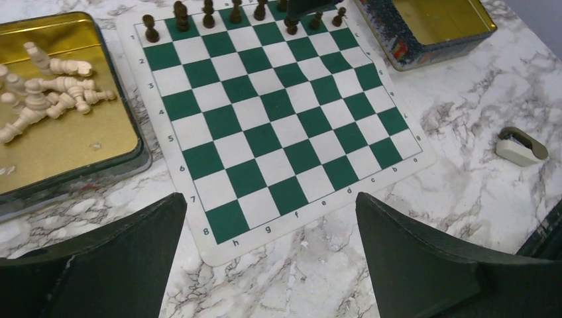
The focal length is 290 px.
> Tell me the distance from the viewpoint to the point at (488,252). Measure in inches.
2.9 in
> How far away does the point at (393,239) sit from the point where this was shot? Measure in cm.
9.9 cm
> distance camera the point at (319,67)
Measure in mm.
405 mm
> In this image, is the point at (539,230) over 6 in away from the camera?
Yes
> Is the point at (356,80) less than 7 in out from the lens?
No
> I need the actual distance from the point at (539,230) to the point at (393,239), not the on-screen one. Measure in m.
0.444 m
